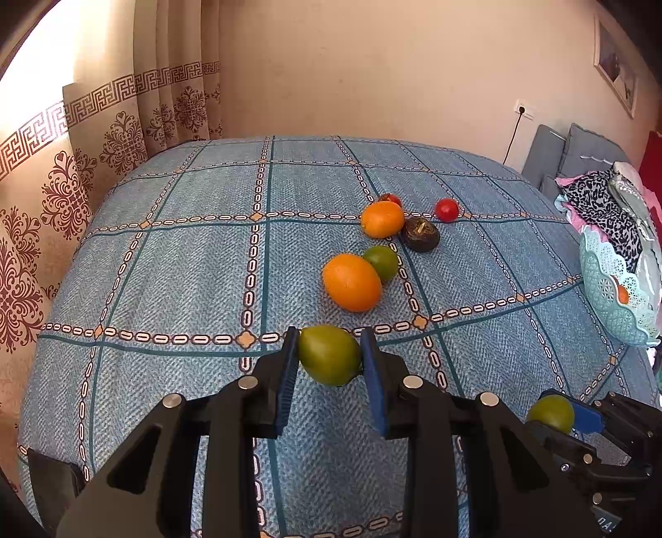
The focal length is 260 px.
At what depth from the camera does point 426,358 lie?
6.32 inches

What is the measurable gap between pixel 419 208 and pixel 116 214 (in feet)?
1.217

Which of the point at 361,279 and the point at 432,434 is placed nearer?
the point at 432,434

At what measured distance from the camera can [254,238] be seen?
221 millimetres

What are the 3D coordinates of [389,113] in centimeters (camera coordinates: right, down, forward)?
(27.3, -71.0, 96.4)

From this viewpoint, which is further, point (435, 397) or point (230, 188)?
point (230, 188)

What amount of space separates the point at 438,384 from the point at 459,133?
1323mm

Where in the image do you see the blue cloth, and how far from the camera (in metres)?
(174, 273), 0.183 metres

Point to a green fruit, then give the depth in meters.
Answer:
[330, 355], 0.107 meters

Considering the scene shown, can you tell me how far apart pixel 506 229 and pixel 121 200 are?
523 millimetres

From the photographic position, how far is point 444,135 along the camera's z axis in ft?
3.423

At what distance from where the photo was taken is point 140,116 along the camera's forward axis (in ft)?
1.143

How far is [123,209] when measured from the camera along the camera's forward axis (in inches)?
9.19

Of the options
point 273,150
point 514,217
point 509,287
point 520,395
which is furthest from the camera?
point 273,150

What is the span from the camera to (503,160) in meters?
1.138

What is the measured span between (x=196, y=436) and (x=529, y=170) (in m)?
1.798

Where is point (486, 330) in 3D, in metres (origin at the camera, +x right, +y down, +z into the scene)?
(0.132, 0.049, 0.179)

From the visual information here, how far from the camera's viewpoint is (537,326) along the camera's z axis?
18.1cm

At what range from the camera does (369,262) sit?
191 millimetres
